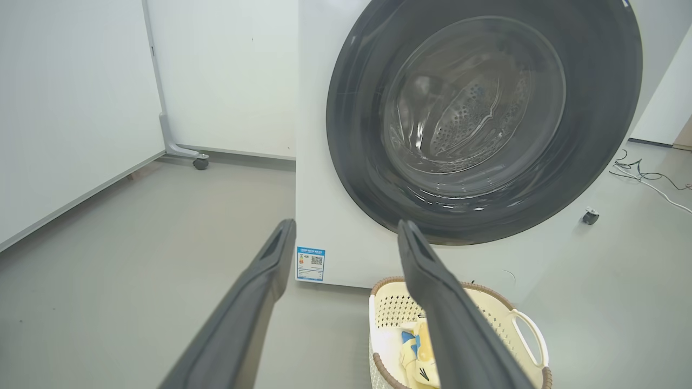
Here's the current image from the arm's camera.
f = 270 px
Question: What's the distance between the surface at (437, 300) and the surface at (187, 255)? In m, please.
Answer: Around 0.823 m.

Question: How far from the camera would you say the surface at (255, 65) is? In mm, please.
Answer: Around 1040 mm.

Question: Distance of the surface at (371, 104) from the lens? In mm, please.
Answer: Around 443 mm.

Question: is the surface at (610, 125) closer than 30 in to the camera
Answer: Yes.

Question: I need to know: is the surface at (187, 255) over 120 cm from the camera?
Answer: No.

